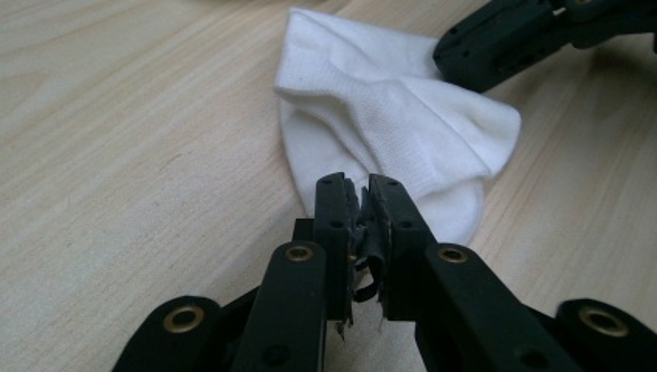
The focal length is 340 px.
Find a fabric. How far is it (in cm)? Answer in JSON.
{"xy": [377, 120], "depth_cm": 10.2}
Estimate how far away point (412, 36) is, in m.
0.146
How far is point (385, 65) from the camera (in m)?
0.123
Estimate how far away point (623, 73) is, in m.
0.179
